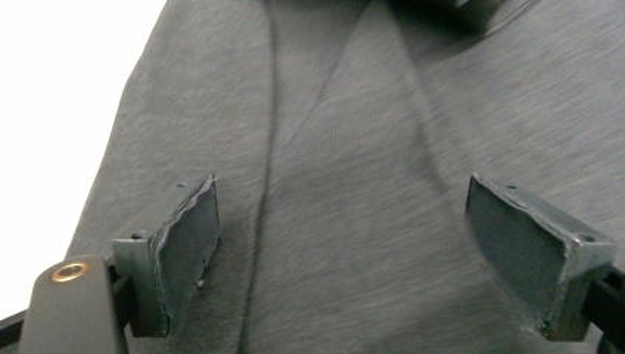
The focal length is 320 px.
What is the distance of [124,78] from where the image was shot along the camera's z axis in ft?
0.502

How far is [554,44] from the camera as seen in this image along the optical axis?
150 mm

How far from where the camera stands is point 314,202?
11.3 centimetres

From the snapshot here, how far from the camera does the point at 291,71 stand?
15.3cm

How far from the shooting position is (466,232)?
0.330 feet

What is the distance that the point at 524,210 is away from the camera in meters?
0.076

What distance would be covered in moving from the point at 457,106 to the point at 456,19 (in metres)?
0.049

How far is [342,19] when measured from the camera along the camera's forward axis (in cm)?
16.7

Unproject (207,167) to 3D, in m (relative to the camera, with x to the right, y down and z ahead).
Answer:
(-0.041, -0.004, 0.124)

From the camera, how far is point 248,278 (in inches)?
3.89

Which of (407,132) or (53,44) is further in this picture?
(53,44)

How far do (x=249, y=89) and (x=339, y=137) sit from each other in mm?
51

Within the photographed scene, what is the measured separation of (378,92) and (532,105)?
68 millimetres

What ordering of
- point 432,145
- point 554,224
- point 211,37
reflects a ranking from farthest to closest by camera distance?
point 211,37, point 432,145, point 554,224

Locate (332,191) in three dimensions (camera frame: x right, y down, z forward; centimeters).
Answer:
(0.7, 0.5, 11.4)

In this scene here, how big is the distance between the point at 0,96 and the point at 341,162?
0.542ft

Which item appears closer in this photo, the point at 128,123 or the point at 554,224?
the point at 554,224
